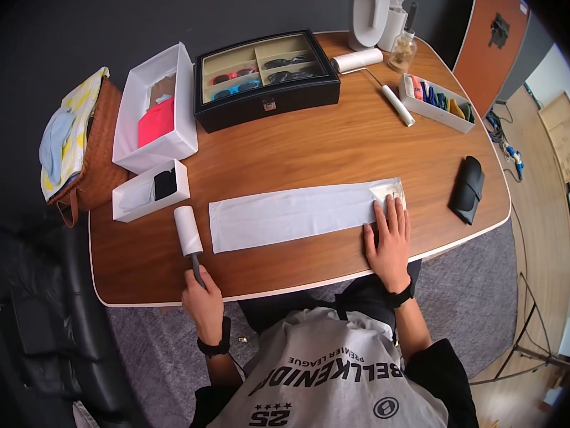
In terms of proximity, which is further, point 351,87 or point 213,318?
point 351,87

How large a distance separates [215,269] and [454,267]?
1279mm

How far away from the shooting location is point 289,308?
0.596 metres

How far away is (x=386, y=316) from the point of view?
518 mm

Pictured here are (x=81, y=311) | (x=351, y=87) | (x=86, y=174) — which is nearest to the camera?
(x=86, y=174)

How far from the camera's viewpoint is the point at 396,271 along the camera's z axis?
1.202 ft

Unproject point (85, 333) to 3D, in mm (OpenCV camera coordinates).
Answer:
(-1286, 770, 807)

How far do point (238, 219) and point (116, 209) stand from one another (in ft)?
1.138

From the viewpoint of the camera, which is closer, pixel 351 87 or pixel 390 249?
pixel 390 249

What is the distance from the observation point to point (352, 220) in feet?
1.419

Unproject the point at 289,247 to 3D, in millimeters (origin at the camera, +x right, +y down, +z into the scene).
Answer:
(8, 69, 444)

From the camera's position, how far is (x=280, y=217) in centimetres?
44.8

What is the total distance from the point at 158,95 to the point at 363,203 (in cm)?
67.4

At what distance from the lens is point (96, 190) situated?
41.5cm

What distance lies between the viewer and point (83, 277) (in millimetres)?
885

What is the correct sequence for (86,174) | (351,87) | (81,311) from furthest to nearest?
(81,311)
(351,87)
(86,174)

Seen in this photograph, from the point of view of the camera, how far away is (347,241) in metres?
0.429

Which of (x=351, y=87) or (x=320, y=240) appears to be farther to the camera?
(x=351, y=87)

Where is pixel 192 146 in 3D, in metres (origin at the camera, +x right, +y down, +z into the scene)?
(-0.221, -0.166, 0.478)

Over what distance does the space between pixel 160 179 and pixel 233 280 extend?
0.310 meters

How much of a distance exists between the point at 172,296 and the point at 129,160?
359 mm

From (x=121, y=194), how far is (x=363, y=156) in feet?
2.007

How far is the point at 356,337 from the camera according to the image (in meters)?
0.338
